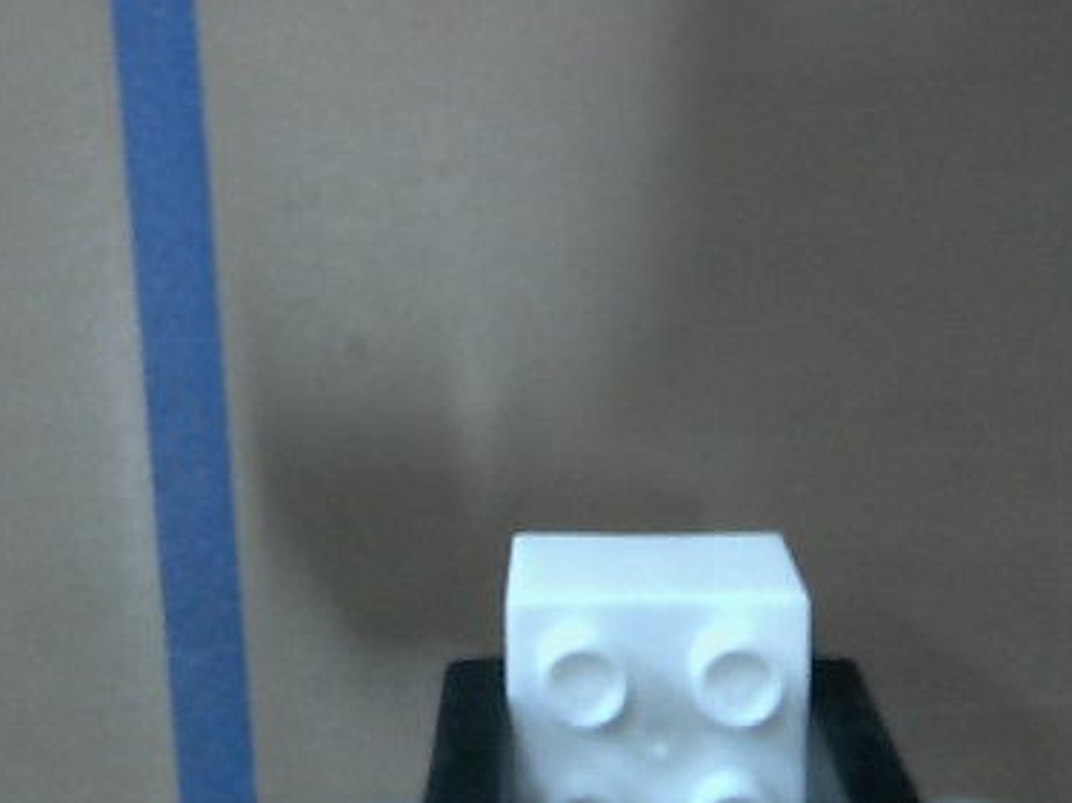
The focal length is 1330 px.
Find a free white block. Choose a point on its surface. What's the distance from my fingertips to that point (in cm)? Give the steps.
Where the fingertips would meet: at (664, 726), depth: about 16.0 cm
Free white block: at (653, 647), depth: about 13.9 cm
Forward = object depth - fingertip depth = 13.9 - 16.0 = -2.1 cm
Right of the fingertips: about -0.3 cm
Down from the fingertips: about -1.6 cm
Distance = sqrt(forward^2 + right^2 + down^2) = sqrt((-2.1)^2 + (-0.3)^2 + (-1.6)^2) = 2.7 cm
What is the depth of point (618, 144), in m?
0.168
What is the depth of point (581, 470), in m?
0.173
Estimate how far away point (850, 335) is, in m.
0.170
